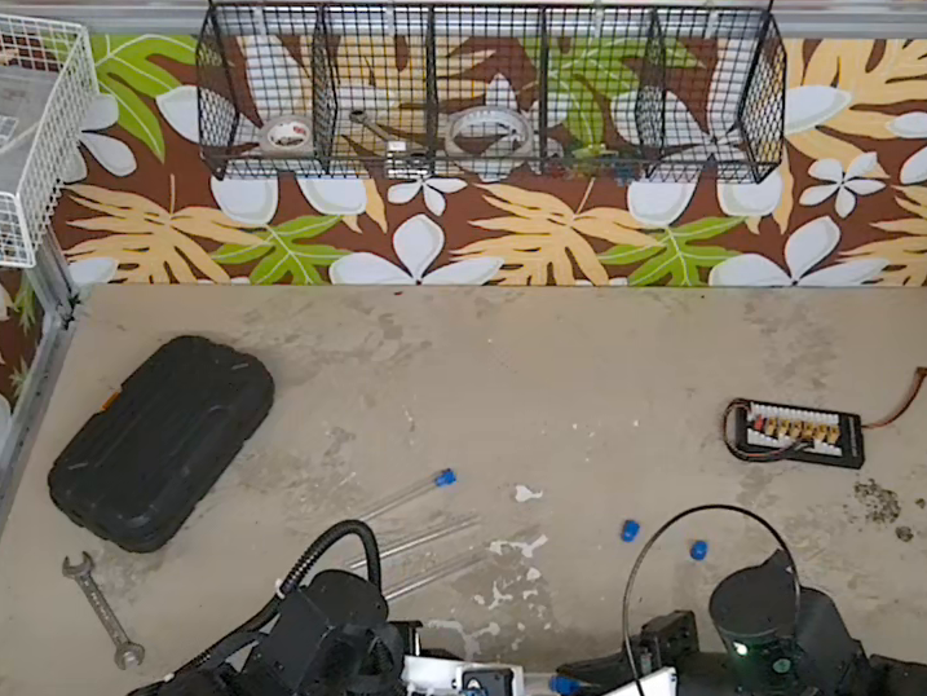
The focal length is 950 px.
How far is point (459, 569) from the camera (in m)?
0.980
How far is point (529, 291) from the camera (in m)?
1.245
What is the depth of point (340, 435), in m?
1.089
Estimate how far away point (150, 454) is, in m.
0.999
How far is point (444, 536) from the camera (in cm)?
100.4
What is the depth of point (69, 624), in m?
0.957
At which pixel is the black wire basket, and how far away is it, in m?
(583, 76), 1.004 m
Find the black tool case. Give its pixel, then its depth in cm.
(163, 443), 100.5 cm
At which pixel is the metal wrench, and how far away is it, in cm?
(128, 655), 92.0 cm
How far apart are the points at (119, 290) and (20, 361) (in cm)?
15.4
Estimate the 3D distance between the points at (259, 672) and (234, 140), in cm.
59.2
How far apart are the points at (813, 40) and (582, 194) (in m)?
0.306
